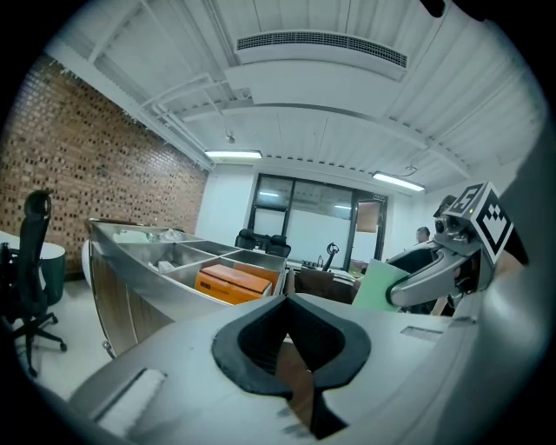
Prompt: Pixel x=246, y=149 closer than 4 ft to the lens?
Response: no

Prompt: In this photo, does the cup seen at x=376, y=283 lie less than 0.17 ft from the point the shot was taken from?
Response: no

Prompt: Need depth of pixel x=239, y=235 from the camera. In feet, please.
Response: 7.9

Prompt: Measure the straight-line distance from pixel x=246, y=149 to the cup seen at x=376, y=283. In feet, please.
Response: 10.5

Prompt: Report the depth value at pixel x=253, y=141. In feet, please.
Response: 7.8

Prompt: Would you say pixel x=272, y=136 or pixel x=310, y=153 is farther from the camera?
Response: pixel x=310, y=153

